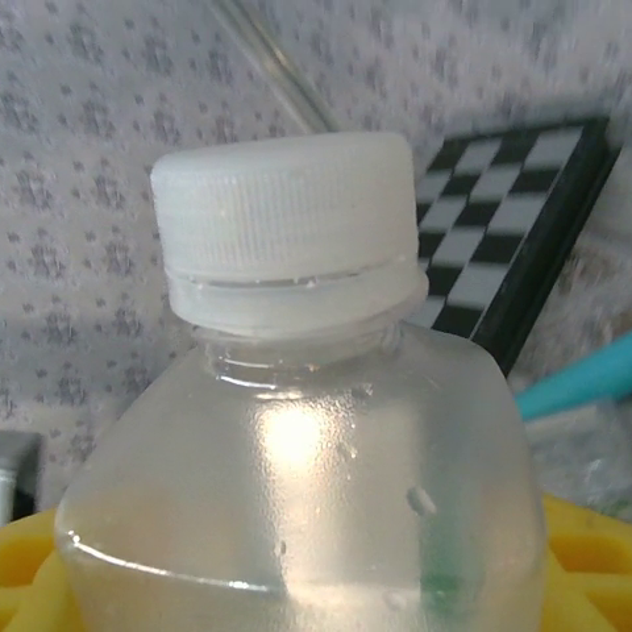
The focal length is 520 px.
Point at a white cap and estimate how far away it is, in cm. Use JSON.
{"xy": [291, 236], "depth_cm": 6.6}
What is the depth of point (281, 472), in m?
0.063
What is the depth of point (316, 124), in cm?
78.2
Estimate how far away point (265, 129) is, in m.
0.757
